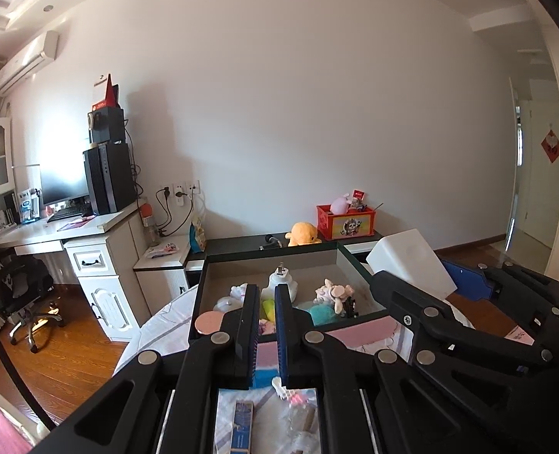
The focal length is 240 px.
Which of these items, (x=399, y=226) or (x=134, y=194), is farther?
(x=399, y=226)

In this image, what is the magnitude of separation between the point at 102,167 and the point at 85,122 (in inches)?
23.76

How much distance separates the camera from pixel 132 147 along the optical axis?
3.977 feet

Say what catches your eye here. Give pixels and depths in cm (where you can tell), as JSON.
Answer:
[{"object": "blue stick-shaped pack", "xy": [241, 431], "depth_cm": 16.8}, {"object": "white plug", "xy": [281, 280]}, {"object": "charger", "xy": [409, 262], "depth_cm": 11.4}]

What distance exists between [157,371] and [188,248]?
1.308 meters

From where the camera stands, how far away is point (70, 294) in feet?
4.607

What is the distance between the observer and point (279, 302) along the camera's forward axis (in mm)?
105

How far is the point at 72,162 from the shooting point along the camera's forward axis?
3.361 ft

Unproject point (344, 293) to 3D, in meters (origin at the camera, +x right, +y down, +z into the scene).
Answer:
(0.094, 0.095, 0.323)

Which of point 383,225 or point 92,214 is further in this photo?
point 383,225

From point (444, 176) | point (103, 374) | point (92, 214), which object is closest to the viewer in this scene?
point (103, 374)

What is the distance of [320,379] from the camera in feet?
0.221

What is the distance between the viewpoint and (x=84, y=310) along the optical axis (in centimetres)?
125.3

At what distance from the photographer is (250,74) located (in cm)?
120.7

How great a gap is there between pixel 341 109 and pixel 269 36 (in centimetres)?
66.7

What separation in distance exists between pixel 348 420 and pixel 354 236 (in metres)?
1.428

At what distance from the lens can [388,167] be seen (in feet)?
4.982

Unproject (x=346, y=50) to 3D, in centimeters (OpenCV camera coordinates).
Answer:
(46.8, -118.9, 122.4)
